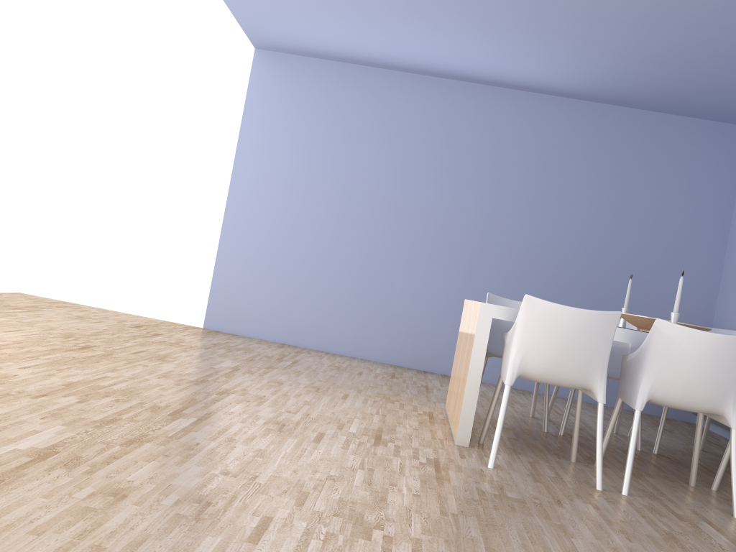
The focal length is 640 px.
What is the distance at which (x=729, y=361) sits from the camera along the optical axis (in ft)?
9.24

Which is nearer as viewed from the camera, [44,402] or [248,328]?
[44,402]

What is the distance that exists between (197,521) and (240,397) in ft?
5.38

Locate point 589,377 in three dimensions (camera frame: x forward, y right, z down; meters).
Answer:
(2.91, 1.01, 0.46)

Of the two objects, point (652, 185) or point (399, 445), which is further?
point (652, 185)

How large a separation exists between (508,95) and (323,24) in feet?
6.05

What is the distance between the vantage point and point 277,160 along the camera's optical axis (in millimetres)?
6010

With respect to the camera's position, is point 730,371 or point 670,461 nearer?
point 730,371

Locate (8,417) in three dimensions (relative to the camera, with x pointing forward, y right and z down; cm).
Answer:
(231, -130, 51)

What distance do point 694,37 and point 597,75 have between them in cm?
100

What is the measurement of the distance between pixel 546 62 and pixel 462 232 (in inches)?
63.8

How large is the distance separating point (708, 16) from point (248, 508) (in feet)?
12.9

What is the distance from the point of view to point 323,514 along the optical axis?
1.93 metres

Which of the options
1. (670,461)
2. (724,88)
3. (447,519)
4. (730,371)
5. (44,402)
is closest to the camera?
(447,519)

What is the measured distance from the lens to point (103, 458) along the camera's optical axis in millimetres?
2066

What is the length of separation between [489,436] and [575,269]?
2.76 meters

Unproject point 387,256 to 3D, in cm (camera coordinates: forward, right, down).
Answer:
(592, 18, -18)

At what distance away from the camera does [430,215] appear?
5.89m

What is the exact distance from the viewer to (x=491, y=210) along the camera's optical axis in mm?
5856

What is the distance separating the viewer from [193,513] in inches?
69.4

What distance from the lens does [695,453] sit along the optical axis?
126 inches

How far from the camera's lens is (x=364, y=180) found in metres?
5.95

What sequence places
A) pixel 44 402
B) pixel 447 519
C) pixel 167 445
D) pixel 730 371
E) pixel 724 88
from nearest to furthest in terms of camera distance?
1. pixel 447 519
2. pixel 167 445
3. pixel 44 402
4. pixel 730 371
5. pixel 724 88
